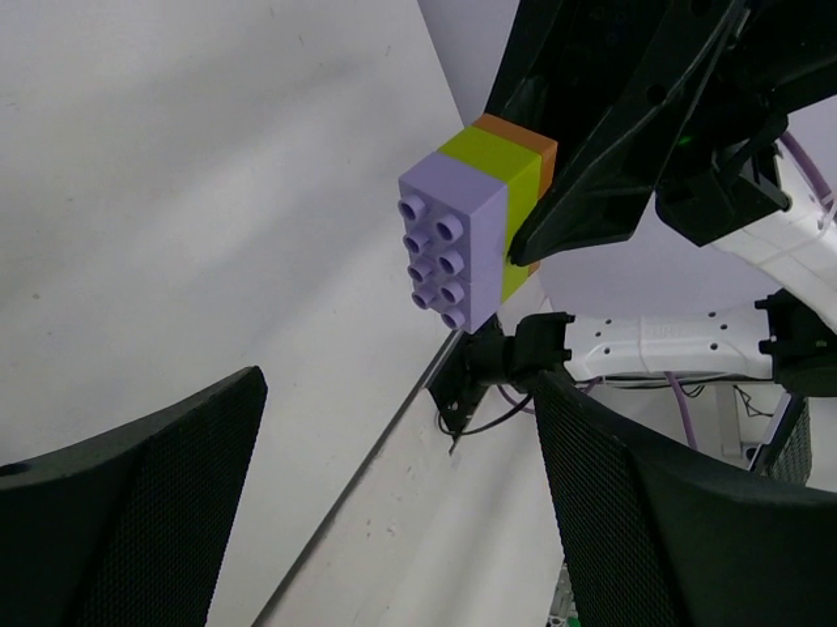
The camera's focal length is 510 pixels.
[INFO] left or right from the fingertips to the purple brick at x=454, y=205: right
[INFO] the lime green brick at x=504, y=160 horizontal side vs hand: right
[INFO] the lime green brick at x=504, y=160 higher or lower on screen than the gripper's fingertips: higher
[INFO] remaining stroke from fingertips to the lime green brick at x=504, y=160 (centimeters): 7.0
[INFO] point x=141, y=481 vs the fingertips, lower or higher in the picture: lower
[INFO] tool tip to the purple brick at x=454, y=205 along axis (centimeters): 4.8
